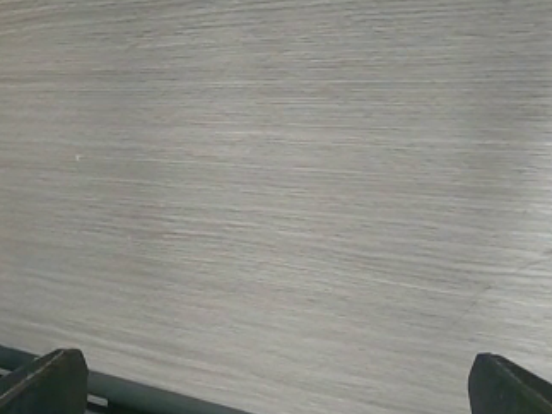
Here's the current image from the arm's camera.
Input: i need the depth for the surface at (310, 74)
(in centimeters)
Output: 39.6 centimeters.
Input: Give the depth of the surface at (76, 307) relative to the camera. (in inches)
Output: 21.0 inches.
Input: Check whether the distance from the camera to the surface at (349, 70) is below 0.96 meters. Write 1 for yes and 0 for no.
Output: 1
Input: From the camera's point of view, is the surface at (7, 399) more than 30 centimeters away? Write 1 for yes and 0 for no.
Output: 0
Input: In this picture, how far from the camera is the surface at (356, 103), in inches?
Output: 15.2 inches.
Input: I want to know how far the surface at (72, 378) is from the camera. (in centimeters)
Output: 13.7 centimeters.
